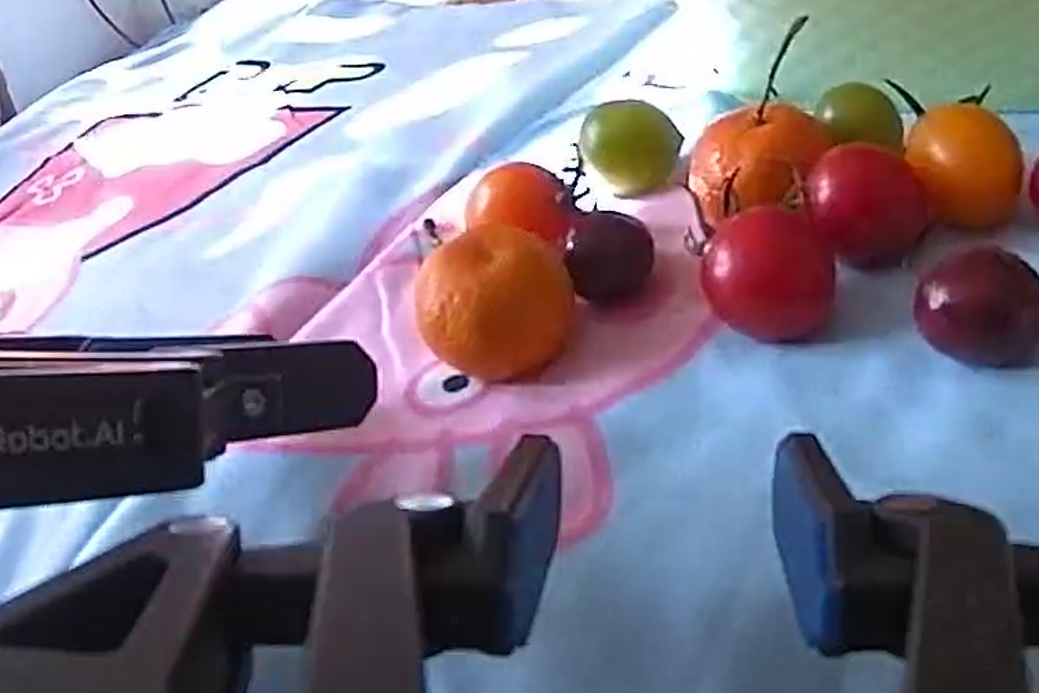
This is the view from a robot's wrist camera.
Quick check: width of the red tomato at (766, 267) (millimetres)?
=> about 30 millimetres
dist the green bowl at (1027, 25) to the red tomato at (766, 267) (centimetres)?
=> about 12.7 centimetres
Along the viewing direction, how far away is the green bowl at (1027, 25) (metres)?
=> about 0.290 metres
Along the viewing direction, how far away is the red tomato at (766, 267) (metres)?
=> about 0.226 metres
